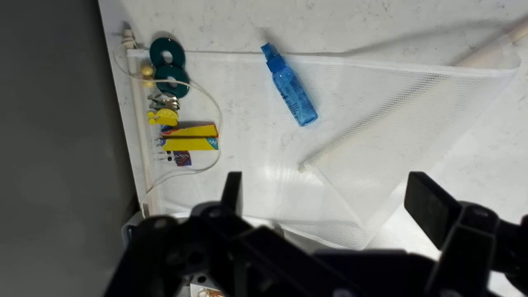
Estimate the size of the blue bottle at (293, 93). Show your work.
Physical size ≈ 12.5 cm
Opposite edges: (265, 44), (310, 123)
Size in pixels = sqrt((310 - 265)^2 + (123 - 44)^2) = 91 px
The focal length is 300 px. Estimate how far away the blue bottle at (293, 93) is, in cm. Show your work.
Distance = focal length * physical size / size in pixels = 300 * 12.5 / 91 = 41.2 cm
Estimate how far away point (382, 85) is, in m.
0.41
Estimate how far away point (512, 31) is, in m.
0.35
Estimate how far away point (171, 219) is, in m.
0.11
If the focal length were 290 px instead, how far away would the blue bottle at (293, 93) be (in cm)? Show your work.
Distance = focal length * physical size / size in pixels = 290 * 12.5 / 91 = 39.8 cm
